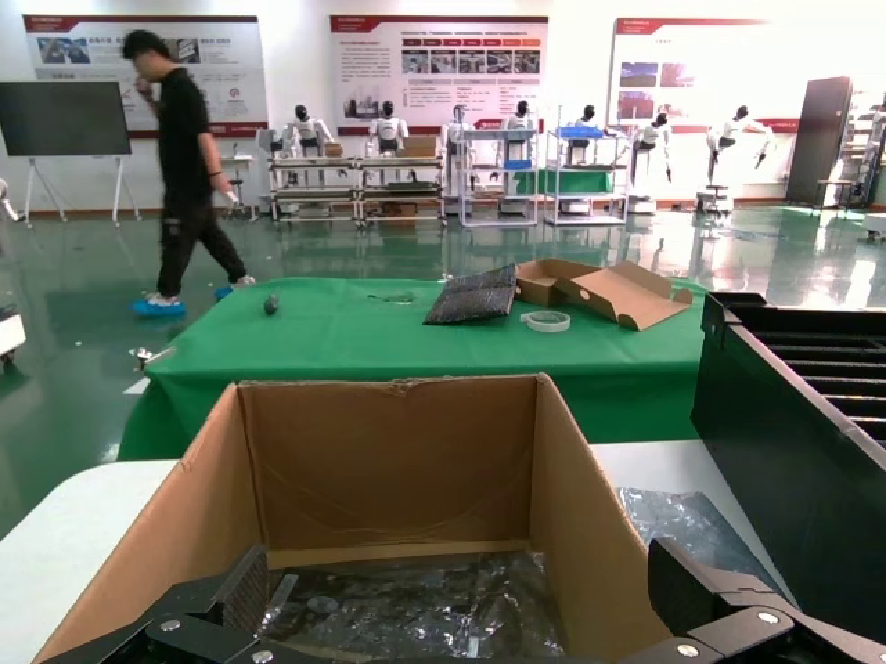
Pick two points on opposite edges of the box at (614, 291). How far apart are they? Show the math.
Physical span ~ 41.6 cm
Endpoints: (518, 266), (684, 309)
Span in the image = sqrt((684 - 518)**2 + (309 - 266)**2) = 171 px
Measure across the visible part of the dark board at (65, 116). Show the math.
Physical span ~ 81.9 cm
Endpoints: (65, 82), (65, 155)
Span in the image = 155 - 82 = 73 px
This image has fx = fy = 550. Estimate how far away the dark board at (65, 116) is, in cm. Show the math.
Depth = focal length * physical span / span in the image = 550 * 81.9 / 73 = 617.1 cm
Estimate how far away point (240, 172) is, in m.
7.56
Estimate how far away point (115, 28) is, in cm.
696.8
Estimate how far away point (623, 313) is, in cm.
108.5
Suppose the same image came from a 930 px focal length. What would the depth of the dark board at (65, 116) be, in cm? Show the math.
Depth = focal length * physical span / span in the image = 930 * 81.9 / 73 = 1043.4 cm
